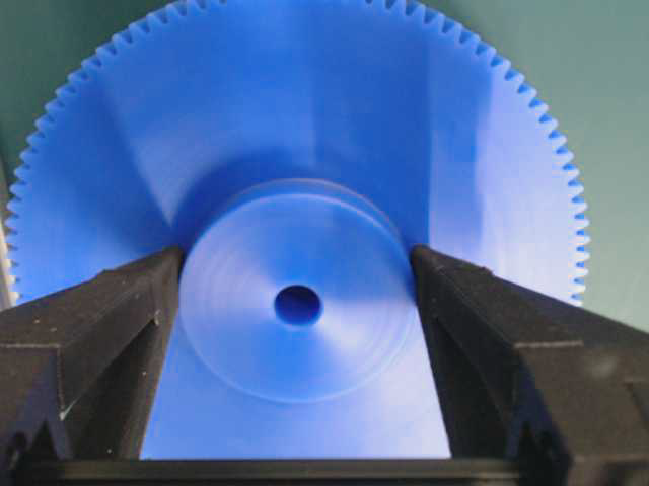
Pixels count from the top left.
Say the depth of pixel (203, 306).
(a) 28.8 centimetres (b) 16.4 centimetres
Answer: b
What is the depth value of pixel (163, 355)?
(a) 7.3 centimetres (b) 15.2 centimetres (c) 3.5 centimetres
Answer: b
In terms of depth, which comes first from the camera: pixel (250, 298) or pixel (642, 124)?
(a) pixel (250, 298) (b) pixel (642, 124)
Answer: a
